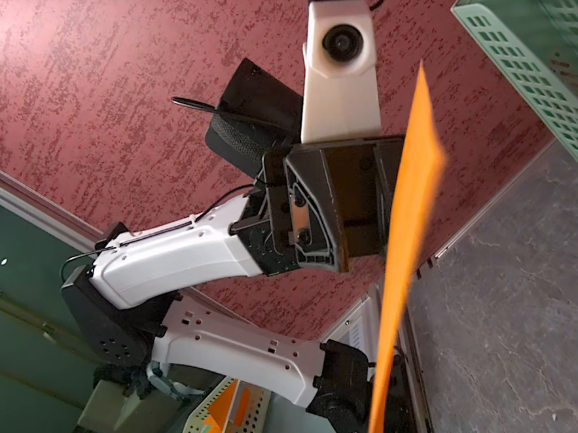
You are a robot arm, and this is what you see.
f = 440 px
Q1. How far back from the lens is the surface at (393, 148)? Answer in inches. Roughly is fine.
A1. Measured from the camera, the surface at (393, 148) is 10 in away.

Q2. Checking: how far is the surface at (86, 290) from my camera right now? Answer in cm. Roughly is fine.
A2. The depth of the surface at (86, 290) is 48 cm.

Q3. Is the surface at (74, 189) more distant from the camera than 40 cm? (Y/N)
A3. Y

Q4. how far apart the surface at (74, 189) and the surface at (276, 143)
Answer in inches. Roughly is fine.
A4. The distance of the surface at (74, 189) from the surface at (276, 143) is about 24 in.

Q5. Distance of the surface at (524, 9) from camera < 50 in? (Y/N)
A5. Y

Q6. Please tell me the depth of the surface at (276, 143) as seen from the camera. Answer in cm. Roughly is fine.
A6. Seen from the camera, the surface at (276, 143) lies at a depth of 34 cm.

